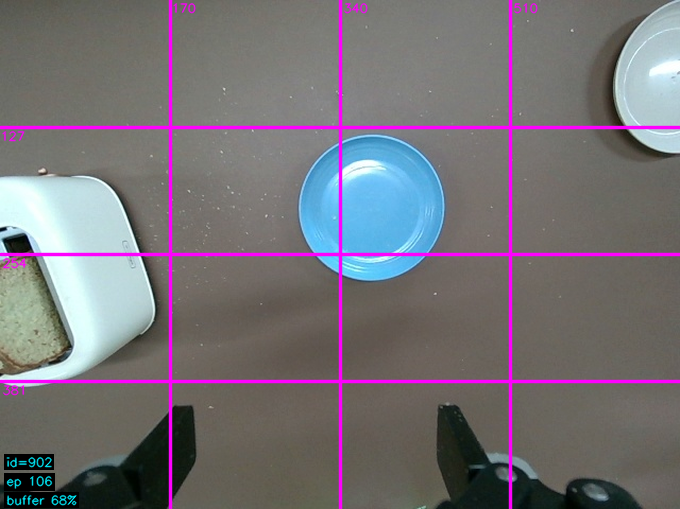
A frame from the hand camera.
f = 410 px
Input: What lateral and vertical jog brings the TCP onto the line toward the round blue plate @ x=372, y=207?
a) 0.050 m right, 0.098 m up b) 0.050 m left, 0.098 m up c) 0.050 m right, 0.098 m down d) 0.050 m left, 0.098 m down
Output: a
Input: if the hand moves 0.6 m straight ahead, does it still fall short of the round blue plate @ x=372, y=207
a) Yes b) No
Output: b
